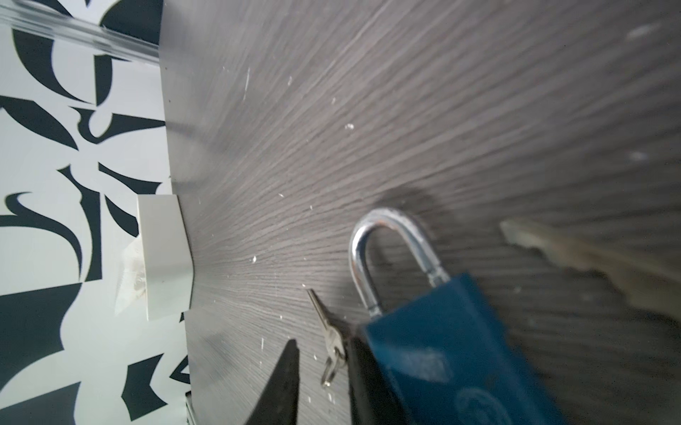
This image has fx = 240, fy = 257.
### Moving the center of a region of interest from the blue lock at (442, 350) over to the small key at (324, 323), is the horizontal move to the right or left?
left

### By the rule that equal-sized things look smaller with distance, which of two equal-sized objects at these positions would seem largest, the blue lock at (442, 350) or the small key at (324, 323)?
the blue lock

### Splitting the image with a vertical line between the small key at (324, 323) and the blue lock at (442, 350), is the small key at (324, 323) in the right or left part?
left

